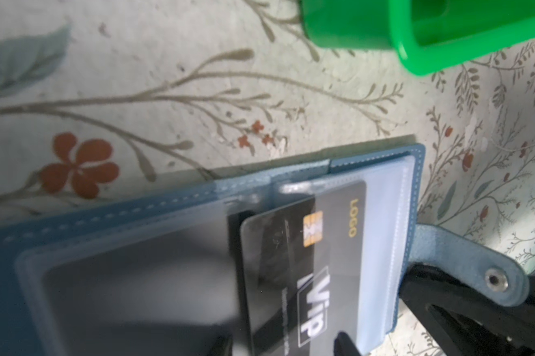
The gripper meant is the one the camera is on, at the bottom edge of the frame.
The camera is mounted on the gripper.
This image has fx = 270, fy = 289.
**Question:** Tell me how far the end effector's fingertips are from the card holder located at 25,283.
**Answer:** 73mm.

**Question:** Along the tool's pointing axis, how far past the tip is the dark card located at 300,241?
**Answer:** 18mm.

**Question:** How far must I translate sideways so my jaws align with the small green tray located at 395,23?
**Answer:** Right by 22mm.

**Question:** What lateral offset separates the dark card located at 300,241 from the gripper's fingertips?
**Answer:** Right by 8mm.

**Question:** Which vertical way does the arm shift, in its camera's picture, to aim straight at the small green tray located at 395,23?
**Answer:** Up.

